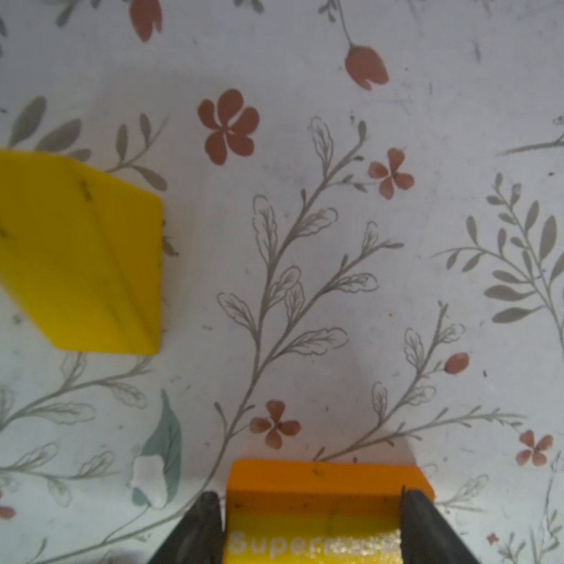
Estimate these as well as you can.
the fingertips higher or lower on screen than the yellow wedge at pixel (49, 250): Lower
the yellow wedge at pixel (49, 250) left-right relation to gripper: Left
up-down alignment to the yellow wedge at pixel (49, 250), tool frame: Up by 6.7 cm
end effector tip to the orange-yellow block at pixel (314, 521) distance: 0.4 cm
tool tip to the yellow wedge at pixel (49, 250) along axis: 0.5 cm
